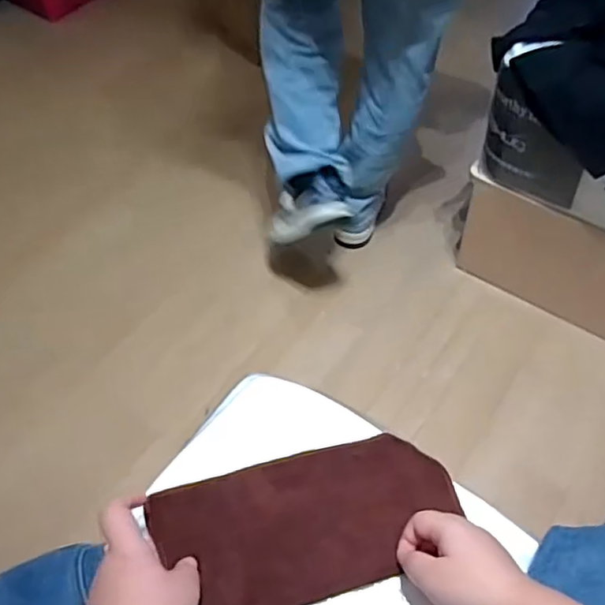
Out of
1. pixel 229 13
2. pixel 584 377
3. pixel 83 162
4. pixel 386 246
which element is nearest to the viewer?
pixel 584 377

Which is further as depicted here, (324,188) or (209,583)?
(324,188)

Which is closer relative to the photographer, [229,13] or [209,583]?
[209,583]

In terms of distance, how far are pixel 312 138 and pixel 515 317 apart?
54.3cm

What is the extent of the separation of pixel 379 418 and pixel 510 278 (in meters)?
0.431

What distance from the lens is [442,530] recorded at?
0.514 meters

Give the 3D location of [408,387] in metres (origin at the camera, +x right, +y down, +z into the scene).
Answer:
(0.218, 0.175, 1.251)

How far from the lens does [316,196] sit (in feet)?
4.081

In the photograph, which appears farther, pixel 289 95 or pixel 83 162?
pixel 83 162

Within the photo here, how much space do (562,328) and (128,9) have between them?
157.3 cm

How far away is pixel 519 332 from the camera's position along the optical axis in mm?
1270

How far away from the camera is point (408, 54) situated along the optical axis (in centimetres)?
112.3

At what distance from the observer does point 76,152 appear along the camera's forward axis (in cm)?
170.6

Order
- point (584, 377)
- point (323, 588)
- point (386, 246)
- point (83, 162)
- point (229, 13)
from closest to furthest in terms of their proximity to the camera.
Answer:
1. point (323, 588)
2. point (584, 377)
3. point (386, 246)
4. point (83, 162)
5. point (229, 13)

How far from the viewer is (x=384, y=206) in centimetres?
157.8

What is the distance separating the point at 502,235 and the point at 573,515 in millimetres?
588

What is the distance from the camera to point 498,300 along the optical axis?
1342 mm

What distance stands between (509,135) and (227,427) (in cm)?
76.3

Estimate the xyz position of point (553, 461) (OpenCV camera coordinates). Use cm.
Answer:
(48.1, 30.4, 112.2)

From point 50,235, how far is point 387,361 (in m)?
0.802

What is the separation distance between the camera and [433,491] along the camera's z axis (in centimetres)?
59.8

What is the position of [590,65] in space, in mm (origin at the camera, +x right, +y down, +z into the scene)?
(464, -374, 1010)

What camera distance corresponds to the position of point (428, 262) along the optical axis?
4.789ft
